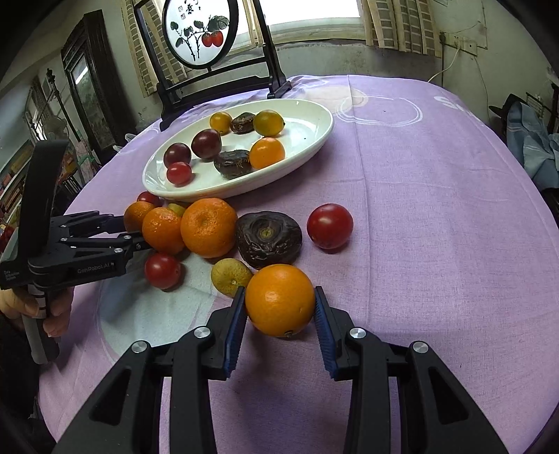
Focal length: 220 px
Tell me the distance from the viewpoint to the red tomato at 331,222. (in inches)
The depth is 5 inches.
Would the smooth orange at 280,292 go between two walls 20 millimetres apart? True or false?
False
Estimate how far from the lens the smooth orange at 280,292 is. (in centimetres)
About 10 centimetres.
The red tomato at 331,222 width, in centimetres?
roughly 3 centimetres
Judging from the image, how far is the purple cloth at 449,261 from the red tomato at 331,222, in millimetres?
approx 93 millimetres
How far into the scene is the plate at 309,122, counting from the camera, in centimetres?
I'd estimate 27 centimetres.
